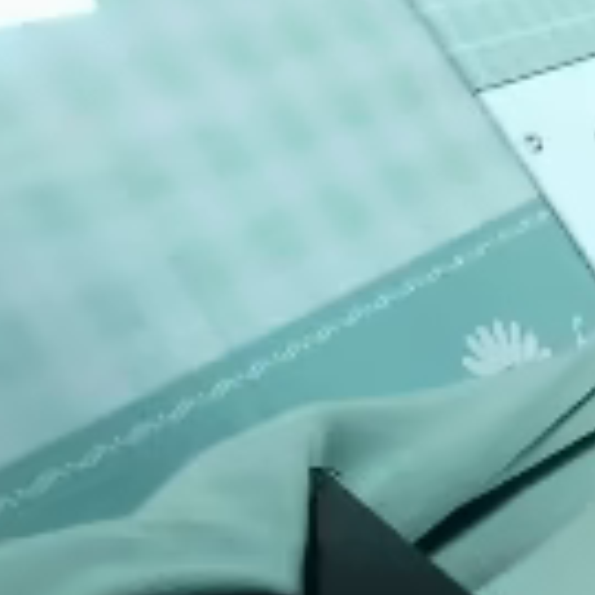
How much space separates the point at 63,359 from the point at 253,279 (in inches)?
6.19

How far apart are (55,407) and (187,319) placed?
0.114 m

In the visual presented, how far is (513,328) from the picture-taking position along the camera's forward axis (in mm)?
836

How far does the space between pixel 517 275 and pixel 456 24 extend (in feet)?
0.858

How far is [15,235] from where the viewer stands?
63.1 cm

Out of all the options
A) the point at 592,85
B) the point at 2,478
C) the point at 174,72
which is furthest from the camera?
the point at 592,85

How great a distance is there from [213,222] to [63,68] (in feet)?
0.465

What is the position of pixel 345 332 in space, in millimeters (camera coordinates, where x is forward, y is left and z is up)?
(738, -34, -25)

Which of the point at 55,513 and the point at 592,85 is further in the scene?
the point at 592,85

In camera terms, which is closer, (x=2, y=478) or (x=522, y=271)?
(x=2, y=478)

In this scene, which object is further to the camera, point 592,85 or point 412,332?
point 592,85

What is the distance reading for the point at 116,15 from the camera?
0.760 m

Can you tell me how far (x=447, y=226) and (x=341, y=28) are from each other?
7.51 inches

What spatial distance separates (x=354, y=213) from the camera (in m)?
0.803

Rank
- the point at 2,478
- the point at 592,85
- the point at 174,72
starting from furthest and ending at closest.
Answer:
the point at 592,85, the point at 174,72, the point at 2,478

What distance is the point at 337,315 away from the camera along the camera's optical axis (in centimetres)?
74.2

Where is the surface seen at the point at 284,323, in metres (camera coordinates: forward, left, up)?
(0.712, 0.009, -0.018)

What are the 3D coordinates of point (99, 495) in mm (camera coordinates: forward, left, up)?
(578, 109, -109)

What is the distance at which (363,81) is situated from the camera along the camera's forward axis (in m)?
0.875

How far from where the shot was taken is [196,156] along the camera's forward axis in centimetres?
74.0

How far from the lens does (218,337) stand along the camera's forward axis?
0.678 metres

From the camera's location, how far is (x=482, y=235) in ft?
2.856

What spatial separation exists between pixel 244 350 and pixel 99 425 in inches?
4.76
